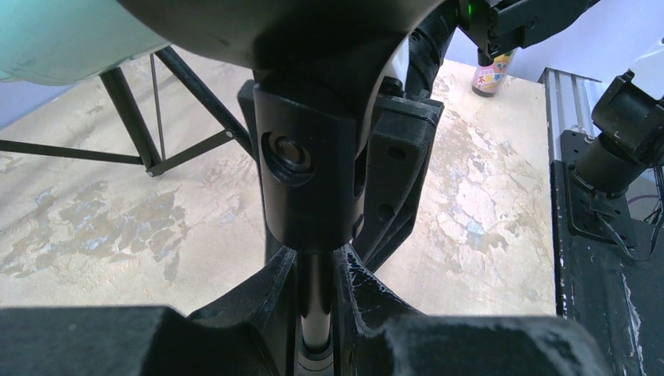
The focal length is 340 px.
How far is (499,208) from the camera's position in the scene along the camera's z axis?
41.5 centimetres

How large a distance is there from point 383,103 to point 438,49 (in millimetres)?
84

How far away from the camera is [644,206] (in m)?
0.431

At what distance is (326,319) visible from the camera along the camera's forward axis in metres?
0.114

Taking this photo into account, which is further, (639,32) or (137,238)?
(639,32)

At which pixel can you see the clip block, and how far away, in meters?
[309,179], 0.078 meters

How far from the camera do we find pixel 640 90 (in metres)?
0.339

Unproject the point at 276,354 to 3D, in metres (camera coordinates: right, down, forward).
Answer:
(-0.013, 0.034, 0.070)

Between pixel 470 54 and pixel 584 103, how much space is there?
0.219 metres

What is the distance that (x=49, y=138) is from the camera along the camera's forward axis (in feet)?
1.433

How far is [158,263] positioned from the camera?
1.101 ft

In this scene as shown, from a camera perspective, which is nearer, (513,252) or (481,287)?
(481,287)

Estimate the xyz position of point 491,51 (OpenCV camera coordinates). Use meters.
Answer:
(0.091, -0.083, 0.198)

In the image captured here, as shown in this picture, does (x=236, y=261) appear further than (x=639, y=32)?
No

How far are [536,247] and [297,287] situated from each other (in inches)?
14.51

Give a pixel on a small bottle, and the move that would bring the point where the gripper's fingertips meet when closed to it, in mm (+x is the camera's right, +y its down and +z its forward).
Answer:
[489, 77], offset (257, -211, 398)

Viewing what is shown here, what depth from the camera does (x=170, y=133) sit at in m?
0.458

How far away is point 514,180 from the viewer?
449mm

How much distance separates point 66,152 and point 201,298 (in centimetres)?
19.3
